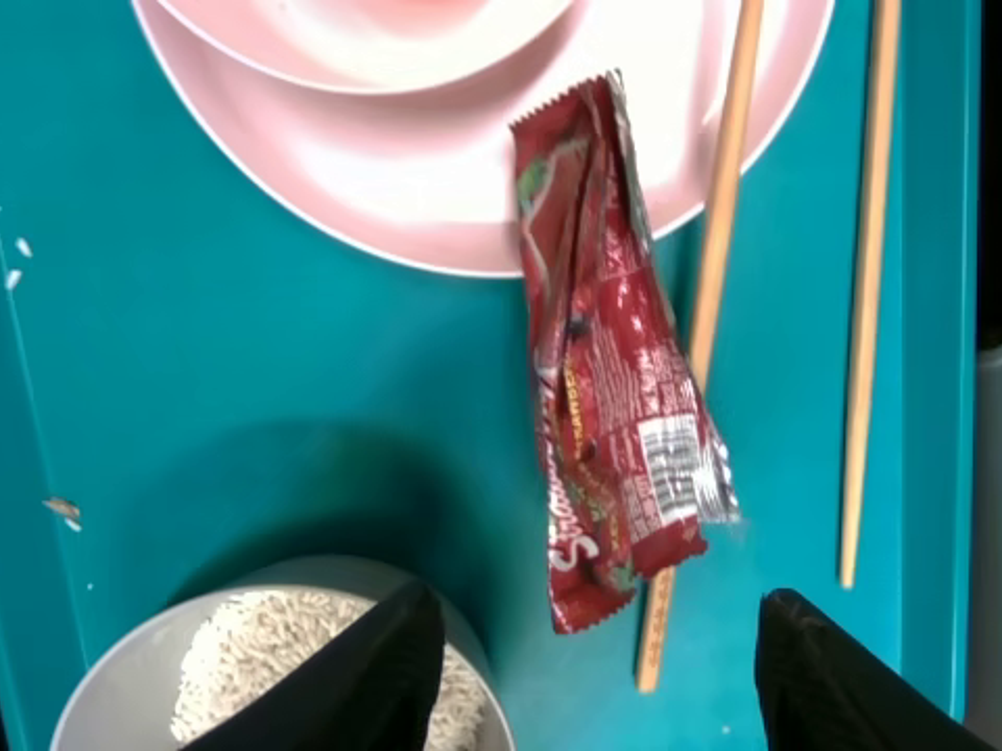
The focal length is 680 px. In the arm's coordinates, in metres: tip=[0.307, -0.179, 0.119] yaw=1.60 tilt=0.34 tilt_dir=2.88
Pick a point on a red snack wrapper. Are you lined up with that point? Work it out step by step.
Red snack wrapper: at (631, 447)
Going straight down, the gripper lands at: (570, 481)
Offset right in the image ≈ 0.019 m
Offset up in the image ≈ 0.001 m
Image right, in the arm's axes = (cos(yaw), sin(yaw)) = (cos(1.60), sin(1.60)) = (-0.029, 1.000)
Image up, in the arm's axes = (-sin(yaw), cos(yaw)) = (-1.000, -0.029)
Move = offset right × image right + offset up × image up = 0.019 × (-0.029, 1.000) + 0.001 × (-1.000, -0.029) = (-0.002, 0.019) m
Target = tip + move = (0.307, -0.179) + (-0.002, 0.019) = (0.305, -0.160) m
Distance to move = √((-0.002)² + 0.019²) = 0.019 m
Lined up (within 0.02 m)? 0.019 < 0.02, so yes
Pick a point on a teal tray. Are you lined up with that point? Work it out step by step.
Teal tray: at (232, 382)
Going straight down, the gripper lands at: (570, 481)
Offset right in the image ≈ -0.100 m
Offset up in the image ≈ 0.016 m
Image right, in the arm's axes = (cos(yaw), sin(yaw)) = (cos(1.60), sin(1.60)) = (-0.029, 1.000)
Image up, in the arm's axes = (-sin(yaw), cos(yaw)) = (-1.000, -0.029)
Move = offset right × image right + offset up × image up = -0.100 × (-0.029, 1.000) + 0.016 × (-1.000, -0.029) = (-0.013, -0.100) m
Target = tip + move = (0.307, -0.179) + (-0.013, -0.100) = (0.294, -0.279) m
Distance to move = √((-0.013)² + (-0.100)²) = 0.101 m
Lined up (within 0.02 m)? 0.101 ≥ 0.02, so no
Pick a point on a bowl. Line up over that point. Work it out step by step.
Bowl: at (122, 706)
Going straight down, the gripper lands at: (570, 481)
Offset right in the image ≈ -0.120 m
Offset up in the image ≈ -0.069 m
Image right, in the arm's axes = (cos(yaw), sin(yaw)) = (cos(1.60), sin(1.60)) = (-0.029, 1.000)
Image up, in the arm's axes = (-sin(yaw), cos(yaw)) = (-1.000, -0.029)
Move = offset right × image right + offset up × image up = -0.120 × (-0.029, 1.000) + (-0.069) × (-1.000, -0.029) = (0.072, -0.118) m
Target = tip + move = (0.307, -0.179) + (0.072, -0.118) = (0.379, -0.297) m
Distance to move = √(0.072² + (-0.118)²) = 0.138 m
Lined up already (within 0.02 m)? 0.138 ≥ 0.02, so no
